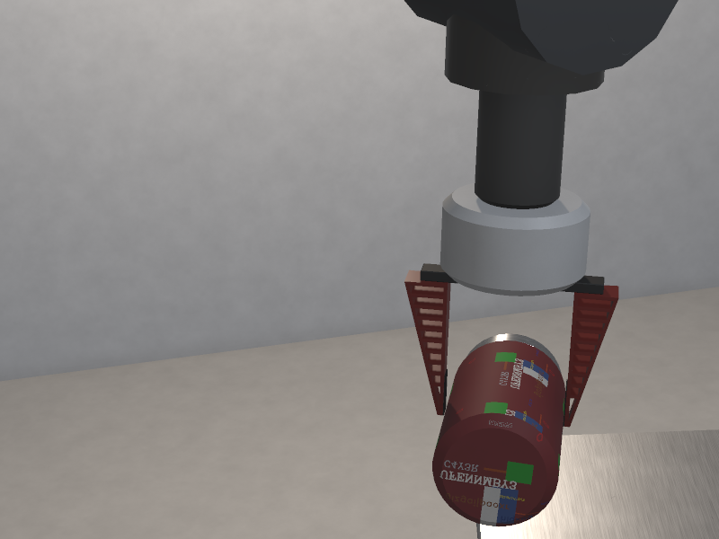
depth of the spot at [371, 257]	3.43 meters
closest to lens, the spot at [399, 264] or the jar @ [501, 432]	the jar @ [501, 432]
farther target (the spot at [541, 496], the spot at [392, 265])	the spot at [392, 265]
